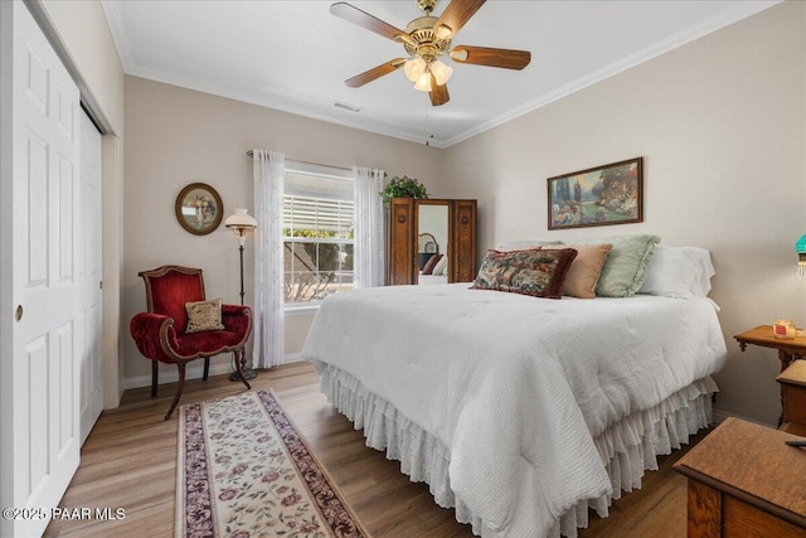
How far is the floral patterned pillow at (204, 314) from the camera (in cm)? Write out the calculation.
Opposite edges: (186, 316), (222, 316)
Real size: about 30.1 cm
Size in pixels = 222 - 186 = 36 px
Focal length: about 350 px
Distance = focal length * real size / size in pixels = 350 * 30.1 / 36 = 292.6 cm
